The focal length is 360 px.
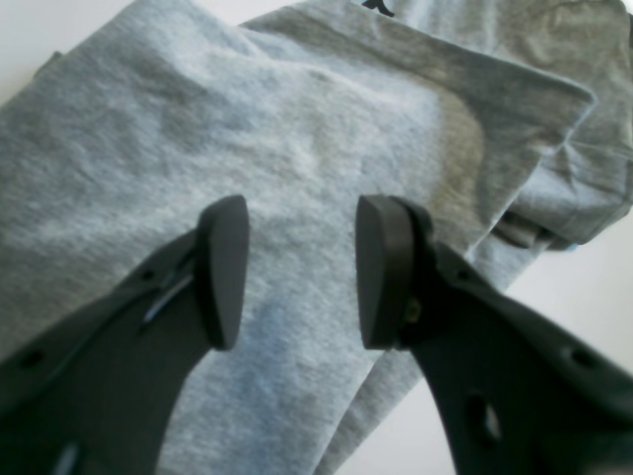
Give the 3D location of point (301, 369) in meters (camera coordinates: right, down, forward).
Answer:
(-0.007, 0.058, 0.156)

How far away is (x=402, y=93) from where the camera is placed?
0.196 m

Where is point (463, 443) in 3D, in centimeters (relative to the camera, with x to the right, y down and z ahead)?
(3.1, 4.4, 7.6)

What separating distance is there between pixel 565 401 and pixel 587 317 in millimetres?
201

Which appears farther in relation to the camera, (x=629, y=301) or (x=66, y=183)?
(x=629, y=301)

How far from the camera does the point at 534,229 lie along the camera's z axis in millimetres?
204

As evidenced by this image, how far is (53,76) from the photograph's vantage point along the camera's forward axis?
0.459 feet

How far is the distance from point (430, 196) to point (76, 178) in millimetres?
160

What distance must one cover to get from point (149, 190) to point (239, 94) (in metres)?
0.060

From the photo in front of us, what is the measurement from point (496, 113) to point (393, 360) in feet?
0.455

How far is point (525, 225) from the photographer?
203 millimetres

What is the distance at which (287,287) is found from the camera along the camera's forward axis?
0.163m

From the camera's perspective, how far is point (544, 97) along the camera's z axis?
0.594 feet

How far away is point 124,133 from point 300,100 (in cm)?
8.1

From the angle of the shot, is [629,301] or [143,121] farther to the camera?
[629,301]

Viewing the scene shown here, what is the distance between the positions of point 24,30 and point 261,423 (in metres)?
0.232

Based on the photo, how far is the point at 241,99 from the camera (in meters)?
0.165

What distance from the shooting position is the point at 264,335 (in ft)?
0.518

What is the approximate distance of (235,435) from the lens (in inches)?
5.89

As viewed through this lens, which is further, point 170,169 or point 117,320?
point 170,169

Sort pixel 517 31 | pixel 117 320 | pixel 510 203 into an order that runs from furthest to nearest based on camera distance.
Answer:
pixel 517 31 > pixel 510 203 > pixel 117 320

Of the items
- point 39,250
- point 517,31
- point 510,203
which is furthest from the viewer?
point 517,31

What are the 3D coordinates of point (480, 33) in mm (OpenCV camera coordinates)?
(105, -130, 231)
